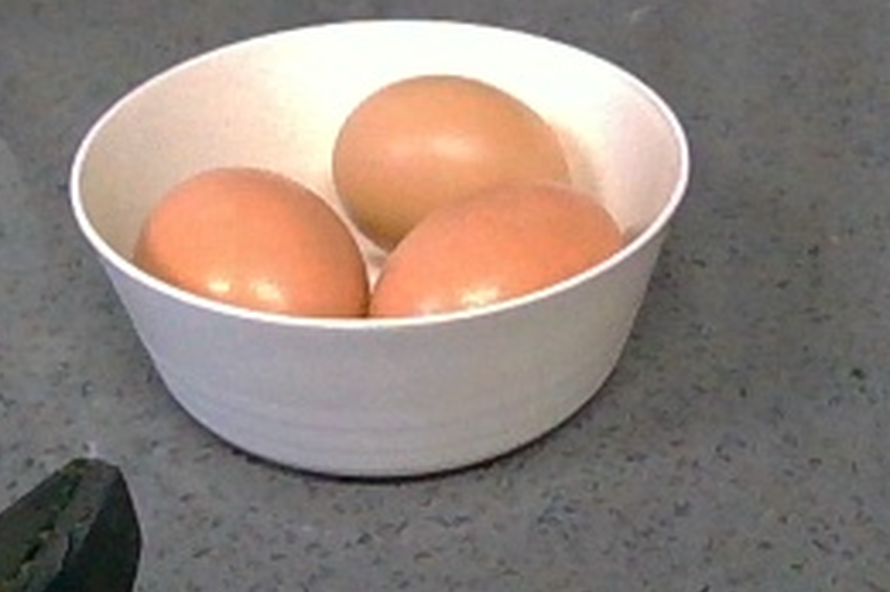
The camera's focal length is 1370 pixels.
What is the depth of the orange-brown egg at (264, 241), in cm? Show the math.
Real size ≈ 4.2 cm
Edge pixels: (152, 213), (365, 266)
Size in pixels = √((365 − 152)² + (266 − 213)²) = 219 px
Depth = focal length × real size / size in pixels = 1370 × 4.2 / 219 = 26.3 cm
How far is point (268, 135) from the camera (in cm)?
30.4
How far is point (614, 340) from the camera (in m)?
0.260
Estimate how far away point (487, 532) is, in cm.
24.3
